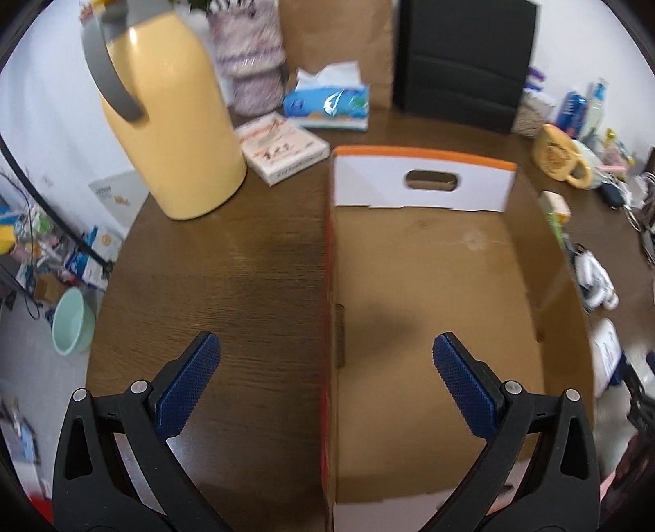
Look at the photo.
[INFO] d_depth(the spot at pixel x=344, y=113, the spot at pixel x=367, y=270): 106 mm
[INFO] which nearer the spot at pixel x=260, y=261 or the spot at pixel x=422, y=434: the spot at pixel x=422, y=434
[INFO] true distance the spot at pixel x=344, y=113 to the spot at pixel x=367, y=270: 261 mm
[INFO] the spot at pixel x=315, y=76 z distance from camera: 382 mm
